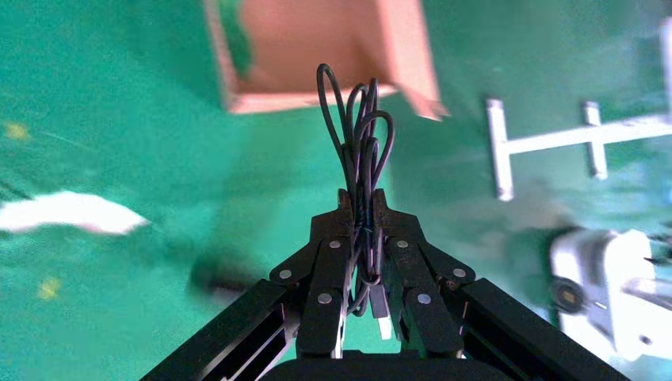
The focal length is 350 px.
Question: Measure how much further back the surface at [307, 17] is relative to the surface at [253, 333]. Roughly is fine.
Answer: In this image, the surface at [307, 17] is behind the surface at [253, 333] by roughly 30 centimetres.

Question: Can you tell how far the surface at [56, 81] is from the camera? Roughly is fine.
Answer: The camera is separated from the surface at [56, 81] by 28 centimetres.

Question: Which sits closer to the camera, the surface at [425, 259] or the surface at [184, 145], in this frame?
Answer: Out of the surface at [425, 259] and the surface at [184, 145], closest to the camera is the surface at [425, 259].

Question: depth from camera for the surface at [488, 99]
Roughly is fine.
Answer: From the lens, the surface at [488, 99] is about 52 centimetres away.

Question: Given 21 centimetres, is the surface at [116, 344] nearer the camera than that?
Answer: No

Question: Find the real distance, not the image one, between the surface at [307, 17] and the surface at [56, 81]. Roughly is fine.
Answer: The actual distance between the surface at [307, 17] and the surface at [56, 81] is close to 25 centimetres.

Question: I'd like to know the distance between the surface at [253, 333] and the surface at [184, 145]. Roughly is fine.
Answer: The actual distance between the surface at [253, 333] and the surface at [184, 145] is close to 28 centimetres.

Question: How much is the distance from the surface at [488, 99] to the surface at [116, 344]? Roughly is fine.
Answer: Between the surface at [488, 99] and the surface at [116, 344], the distance is 55 centimetres.

